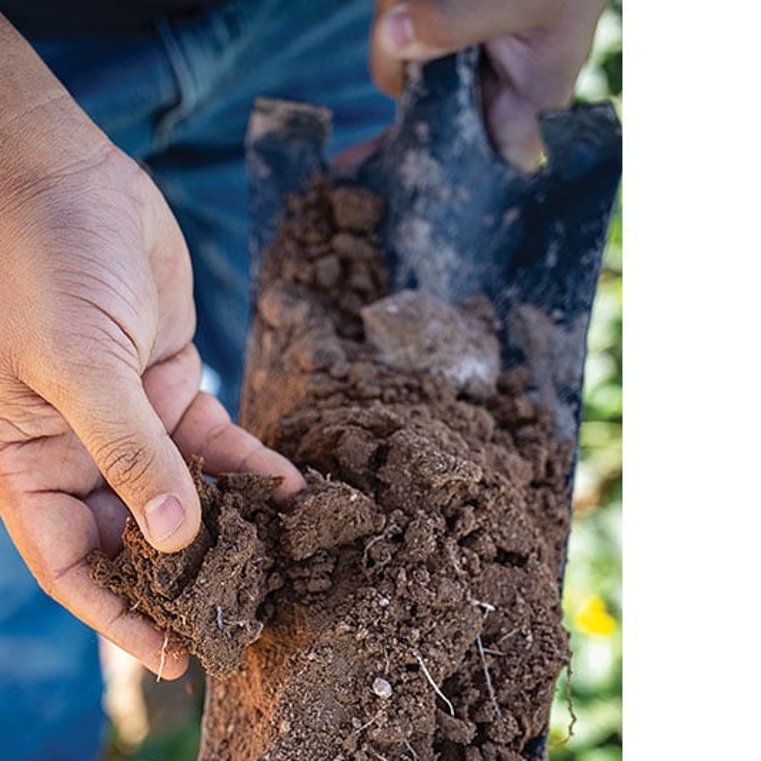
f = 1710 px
Input: distance camera the shovel at (469, 209)
A rough figure will do. Reply in plain English.
Output: The camera's distance to the shovel at (469, 209) comes out to 68 centimeters.
Input: I'd like to know the width of the shovel at (469, 209). A rough figure will do. Reply in plain English.
Output: The shovel at (469, 209) has a width of 15 centimeters.
Input: From the image, estimate how long the small rock fragment at (433, 340) really is. A rough figure will do. Reply in plain English.
Output: The maximum extent of the small rock fragment at (433, 340) is roughly 6 centimeters.
